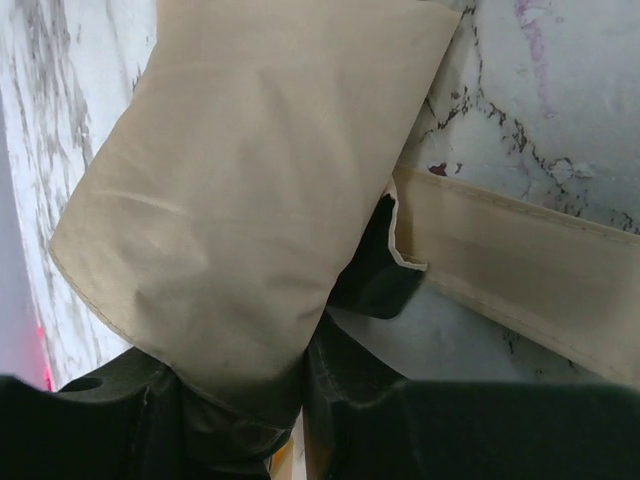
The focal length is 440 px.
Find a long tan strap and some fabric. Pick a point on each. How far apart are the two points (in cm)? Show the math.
Long tan strap: pixel (586, 285), depth ≈ 9.2 cm
Fabric: pixel (227, 194), depth ≈ 8.6 cm
Difference across the image ≈ 7.8 cm
Depth difference = 9.2 − 8.6 = 0.6 cm
Total distance = √(difference across the image² + depth difference²) = √(7.8² + 0.6²) = 7.8 cm
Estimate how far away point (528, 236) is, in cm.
9.8
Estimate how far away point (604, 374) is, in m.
0.092
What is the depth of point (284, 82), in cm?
8.7
